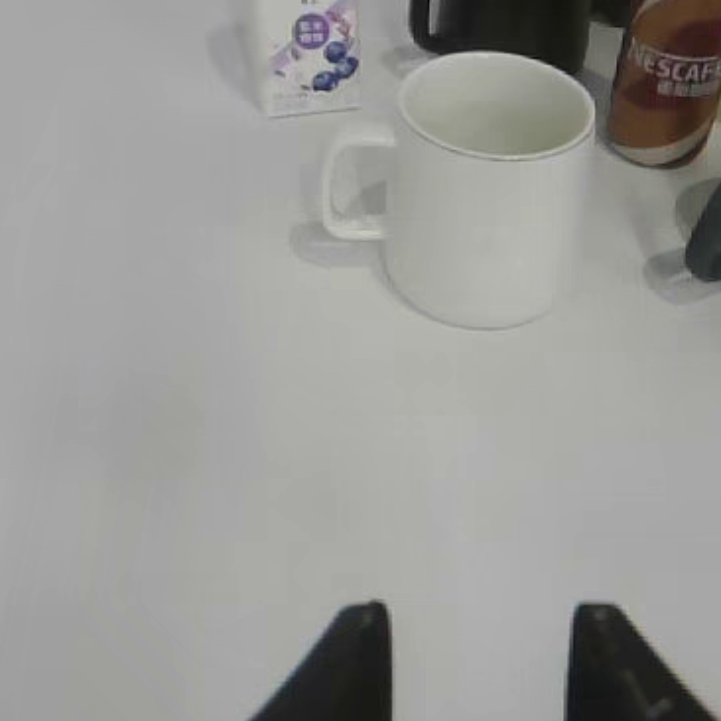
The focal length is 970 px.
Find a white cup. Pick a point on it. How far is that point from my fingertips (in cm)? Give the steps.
Where the fingertips would meet: at (475, 669), depth ≈ 12.0 cm
White cup: at (463, 127), depth ≈ 42.4 cm
Ahead = object depth − fingertip depth = 42.4 − 12.0 = 30.4 cm
Right of the fingertips ≈ 0.0 cm
Down from the fingertips ≈ -15.7 cm
Straight-line distance = √(ahead² + right² + down²) = √(30.4² + 0.0² + (-15.7)²) = 34.2 cm
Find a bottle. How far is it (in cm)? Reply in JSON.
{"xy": [682, 14], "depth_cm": 46.0}
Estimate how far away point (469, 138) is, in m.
0.428
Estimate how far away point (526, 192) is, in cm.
37.5
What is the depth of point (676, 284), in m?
0.451
